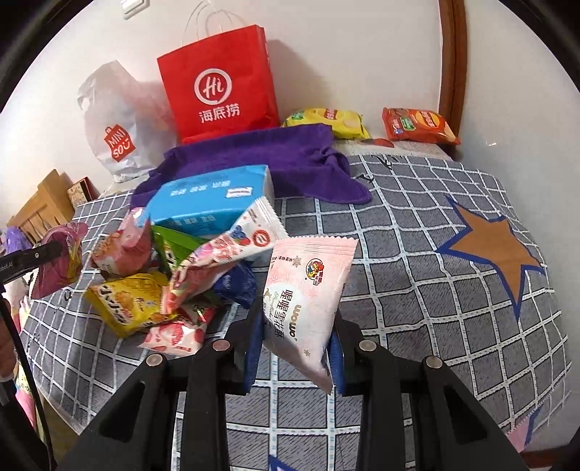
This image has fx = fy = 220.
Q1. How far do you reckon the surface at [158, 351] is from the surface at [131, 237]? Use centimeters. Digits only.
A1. 11.7

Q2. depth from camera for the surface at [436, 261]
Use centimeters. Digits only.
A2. 19.3

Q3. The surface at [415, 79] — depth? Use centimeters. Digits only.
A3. 40.1

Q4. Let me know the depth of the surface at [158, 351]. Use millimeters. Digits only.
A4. 150

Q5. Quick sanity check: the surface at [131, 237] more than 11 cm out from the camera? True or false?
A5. True

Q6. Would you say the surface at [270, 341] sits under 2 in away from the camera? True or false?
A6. False

